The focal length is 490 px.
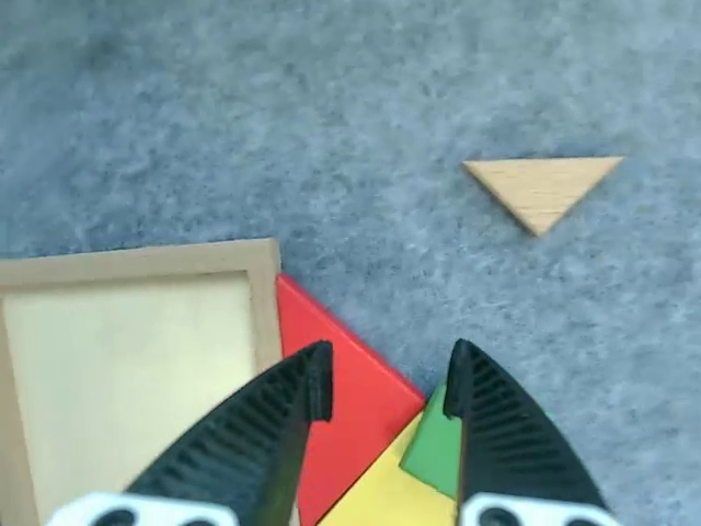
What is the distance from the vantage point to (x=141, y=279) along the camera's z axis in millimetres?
182

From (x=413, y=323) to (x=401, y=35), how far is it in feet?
0.317

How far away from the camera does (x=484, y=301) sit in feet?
0.555

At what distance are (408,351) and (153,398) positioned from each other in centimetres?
9.8

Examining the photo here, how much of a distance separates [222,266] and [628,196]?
0.136 m

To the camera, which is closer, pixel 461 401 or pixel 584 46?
pixel 461 401

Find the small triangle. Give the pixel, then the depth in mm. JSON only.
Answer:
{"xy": [540, 187], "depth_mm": 155}

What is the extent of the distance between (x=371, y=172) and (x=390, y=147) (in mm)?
10

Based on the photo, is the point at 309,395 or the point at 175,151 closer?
the point at 309,395

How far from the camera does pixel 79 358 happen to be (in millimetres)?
190

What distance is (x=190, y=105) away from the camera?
0.574 ft

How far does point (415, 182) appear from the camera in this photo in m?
0.168

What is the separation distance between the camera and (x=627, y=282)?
16.2 centimetres

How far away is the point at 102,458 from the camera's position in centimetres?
19.3

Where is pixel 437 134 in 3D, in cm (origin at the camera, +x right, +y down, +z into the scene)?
(2.5, -4.3, 16.5)

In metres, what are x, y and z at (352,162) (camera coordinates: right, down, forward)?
(-0.004, -0.035, 0.170)

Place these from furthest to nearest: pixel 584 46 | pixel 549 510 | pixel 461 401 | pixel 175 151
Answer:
pixel 175 151, pixel 584 46, pixel 461 401, pixel 549 510

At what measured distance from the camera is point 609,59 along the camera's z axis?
0.155 m
